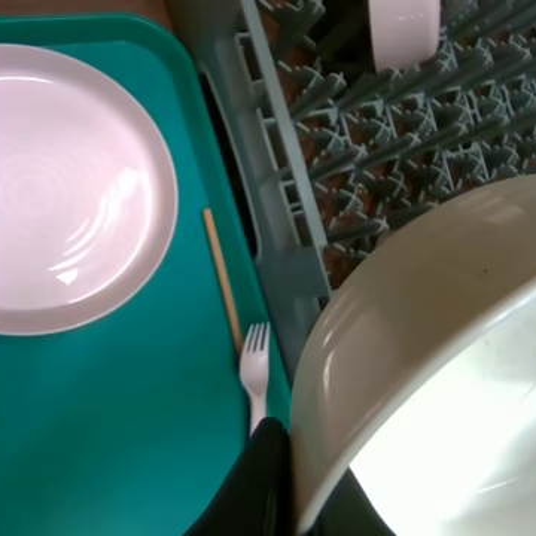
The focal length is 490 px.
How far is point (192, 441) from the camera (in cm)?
35.8
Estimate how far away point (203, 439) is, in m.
0.36
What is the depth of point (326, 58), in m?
0.42
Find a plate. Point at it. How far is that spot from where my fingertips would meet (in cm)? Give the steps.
Where the fingertips would meet: at (288, 440), depth ≈ 9.5 cm
Plate: at (9, 171), depth ≈ 31.5 cm
Ahead = object depth - fingertip depth = 31.5 - 9.5 = 22.0 cm
Right of the fingertips ≈ -18.5 cm
Down from the fingertips ≈ -9.7 cm
Distance = √(ahead² + right² + down²) = √(22.0² + (-18.5)² + (-9.7)²) = 30.3 cm
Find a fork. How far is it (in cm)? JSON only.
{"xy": [253, 362], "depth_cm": 36.8}
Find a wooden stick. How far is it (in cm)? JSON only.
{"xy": [207, 213], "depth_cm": 37.4}
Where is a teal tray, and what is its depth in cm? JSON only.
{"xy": [69, 432], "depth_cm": 32.3}
